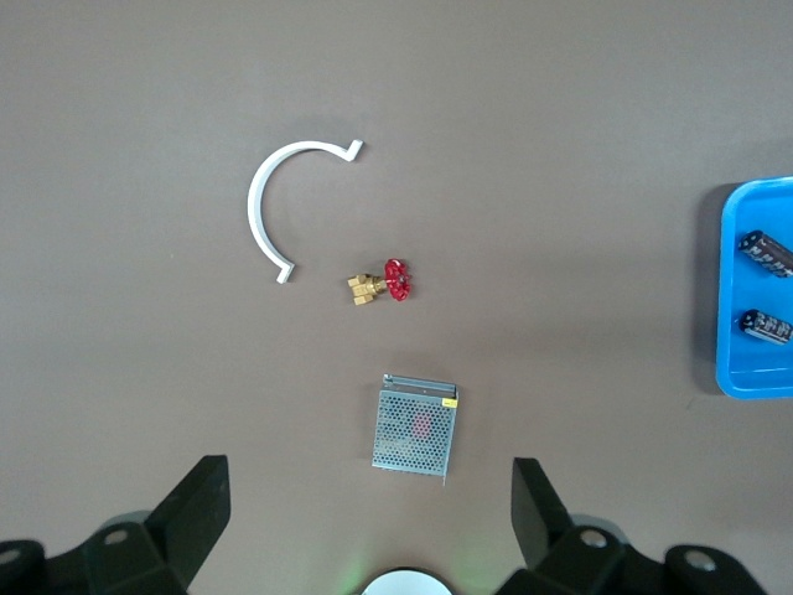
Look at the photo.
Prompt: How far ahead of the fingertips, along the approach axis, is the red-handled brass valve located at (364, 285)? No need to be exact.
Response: roughly 44cm

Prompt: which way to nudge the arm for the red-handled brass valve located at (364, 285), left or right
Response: left

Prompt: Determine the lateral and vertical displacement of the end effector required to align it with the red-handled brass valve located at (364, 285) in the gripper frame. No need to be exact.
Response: 3cm to the left, 5cm up

